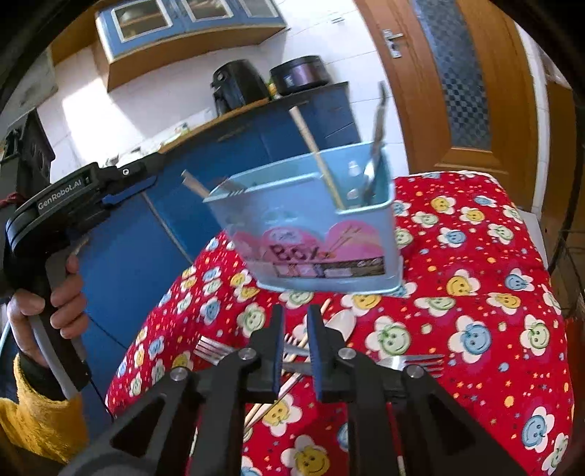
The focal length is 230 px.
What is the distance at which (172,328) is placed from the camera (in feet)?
0.961

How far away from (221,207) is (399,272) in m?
0.203

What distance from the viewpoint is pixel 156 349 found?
0.876ft

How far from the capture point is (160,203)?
1.876 feet

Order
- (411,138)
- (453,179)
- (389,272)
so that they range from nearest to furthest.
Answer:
(389,272)
(453,179)
(411,138)

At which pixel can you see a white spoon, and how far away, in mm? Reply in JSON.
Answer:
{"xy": [342, 322], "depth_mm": 200}

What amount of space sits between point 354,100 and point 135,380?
157.8cm

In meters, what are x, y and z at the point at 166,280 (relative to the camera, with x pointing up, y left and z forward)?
(-0.084, 0.403, 0.632)

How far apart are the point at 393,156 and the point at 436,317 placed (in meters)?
1.389

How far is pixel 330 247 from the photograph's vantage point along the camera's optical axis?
0.671 ft

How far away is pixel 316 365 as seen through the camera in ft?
0.244

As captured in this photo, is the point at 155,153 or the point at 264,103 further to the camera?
the point at 264,103

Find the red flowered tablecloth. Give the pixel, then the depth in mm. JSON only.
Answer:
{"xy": [475, 293], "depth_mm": 169}

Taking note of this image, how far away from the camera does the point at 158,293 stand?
615 millimetres

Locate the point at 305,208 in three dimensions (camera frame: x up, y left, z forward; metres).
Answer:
(0.038, -0.010, 0.183)

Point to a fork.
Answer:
(234, 189)

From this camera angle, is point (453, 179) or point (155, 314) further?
point (155, 314)

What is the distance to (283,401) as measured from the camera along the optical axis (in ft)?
0.543

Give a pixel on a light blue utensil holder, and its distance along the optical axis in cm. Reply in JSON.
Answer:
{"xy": [311, 227], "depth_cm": 19.4}

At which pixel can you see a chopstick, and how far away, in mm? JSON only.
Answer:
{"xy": [314, 147], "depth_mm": 203}

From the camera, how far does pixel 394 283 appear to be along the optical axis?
0.219 meters

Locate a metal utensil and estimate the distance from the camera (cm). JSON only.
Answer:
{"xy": [378, 139], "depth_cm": 16.1}

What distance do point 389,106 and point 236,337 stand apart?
138.6cm
